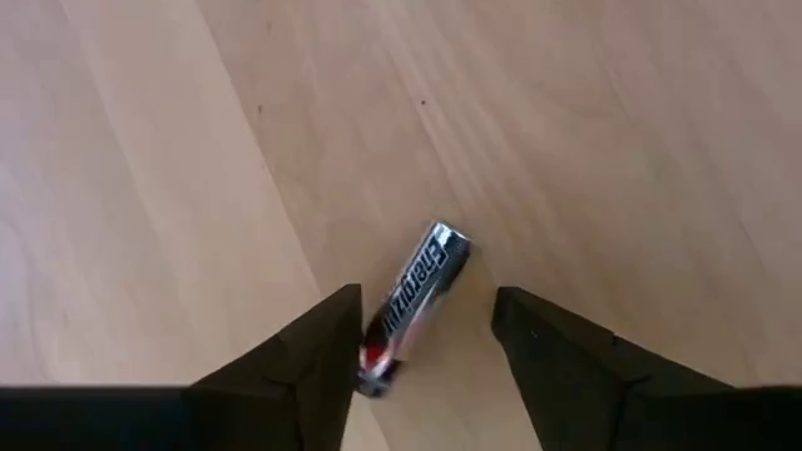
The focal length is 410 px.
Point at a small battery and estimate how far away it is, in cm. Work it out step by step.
Pixel: (439, 258)
Edges: (357, 390), (455, 230)
Span in the image = sqrt((455 - 357)^2 + (390 - 230)^2) = 188 px
Physical span: about 5.1 cm
Distance from the camera = focal length * physical span / span in the image = 410 * 5.1 / 188 = 11.1 cm
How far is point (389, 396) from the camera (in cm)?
11.4
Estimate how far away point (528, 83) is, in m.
0.104
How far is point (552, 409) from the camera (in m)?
0.079
